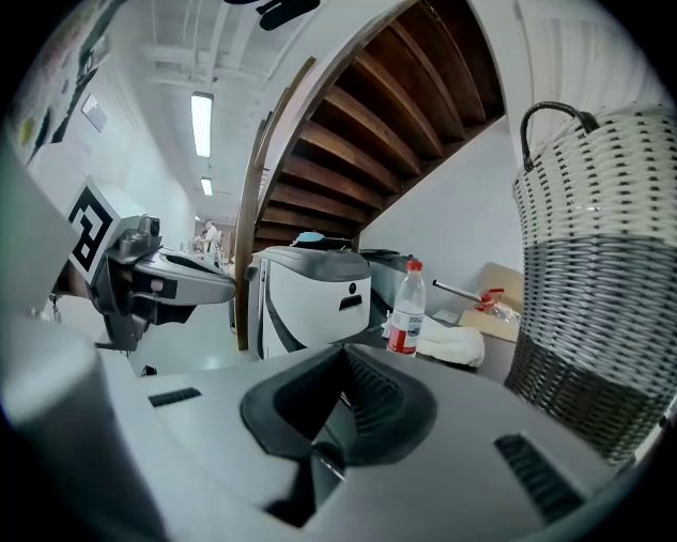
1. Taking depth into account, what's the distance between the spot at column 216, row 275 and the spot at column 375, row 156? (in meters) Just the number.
1.489
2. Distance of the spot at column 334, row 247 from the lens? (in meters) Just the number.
0.735
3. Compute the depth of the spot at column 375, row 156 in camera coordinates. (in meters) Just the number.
1.180
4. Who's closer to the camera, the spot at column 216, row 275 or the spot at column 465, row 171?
spot at column 216, row 275
